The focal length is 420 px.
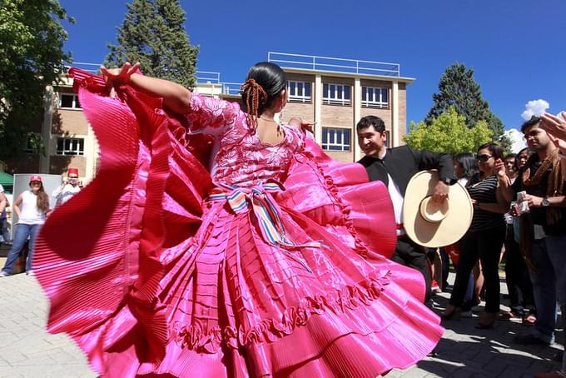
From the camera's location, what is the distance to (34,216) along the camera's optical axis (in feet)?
26.3

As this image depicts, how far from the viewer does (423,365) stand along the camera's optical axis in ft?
11.6

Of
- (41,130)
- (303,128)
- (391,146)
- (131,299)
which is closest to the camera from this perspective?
(131,299)

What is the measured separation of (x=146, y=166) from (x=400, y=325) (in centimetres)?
132

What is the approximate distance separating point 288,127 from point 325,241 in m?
0.83

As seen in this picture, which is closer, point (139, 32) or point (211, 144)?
point (211, 144)

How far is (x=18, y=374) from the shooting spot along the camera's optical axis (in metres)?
3.29

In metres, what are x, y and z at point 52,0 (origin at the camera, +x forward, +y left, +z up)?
(18.36, 10.14, 8.31)

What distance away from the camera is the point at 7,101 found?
1886 cm

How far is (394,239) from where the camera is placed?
2.64m

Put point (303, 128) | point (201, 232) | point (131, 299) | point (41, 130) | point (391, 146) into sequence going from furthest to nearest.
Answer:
point (391, 146) → point (41, 130) → point (303, 128) → point (201, 232) → point (131, 299)

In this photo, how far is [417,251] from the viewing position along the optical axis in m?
3.83

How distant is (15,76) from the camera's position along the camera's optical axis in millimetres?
18359

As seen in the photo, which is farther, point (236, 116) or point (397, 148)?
point (397, 148)

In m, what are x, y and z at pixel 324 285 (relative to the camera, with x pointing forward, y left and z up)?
(1.83, -0.18, -0.43)

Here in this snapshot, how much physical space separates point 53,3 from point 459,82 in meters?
42.4

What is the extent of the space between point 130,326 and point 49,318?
1.03 feet

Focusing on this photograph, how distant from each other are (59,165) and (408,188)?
91.6 feet

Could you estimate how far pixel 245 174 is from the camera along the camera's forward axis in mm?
2232

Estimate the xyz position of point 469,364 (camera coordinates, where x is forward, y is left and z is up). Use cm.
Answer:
(361, -161, -152)

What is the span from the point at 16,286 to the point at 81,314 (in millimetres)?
6681

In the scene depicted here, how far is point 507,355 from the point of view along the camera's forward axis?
385 cm

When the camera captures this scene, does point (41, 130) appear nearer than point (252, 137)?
No
